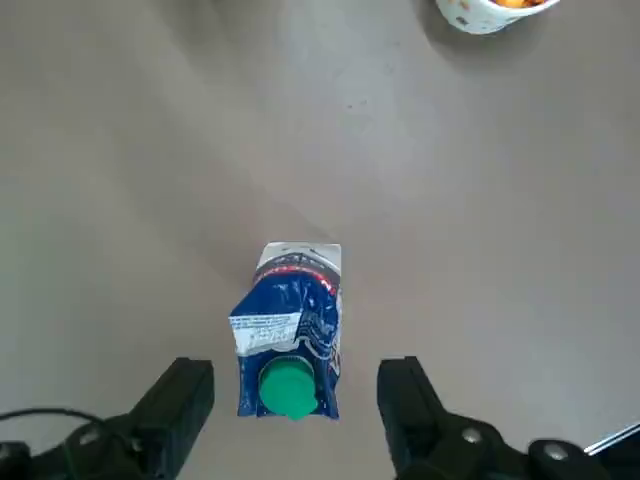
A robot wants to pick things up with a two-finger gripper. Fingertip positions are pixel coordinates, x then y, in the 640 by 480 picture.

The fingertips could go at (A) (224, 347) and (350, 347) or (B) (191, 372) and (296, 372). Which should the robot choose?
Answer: A

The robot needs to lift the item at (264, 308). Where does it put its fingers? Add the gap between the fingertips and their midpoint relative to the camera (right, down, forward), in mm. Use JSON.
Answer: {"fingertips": [[227, 339], [349, 340]], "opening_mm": 73, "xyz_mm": [-21, 58, 232]}

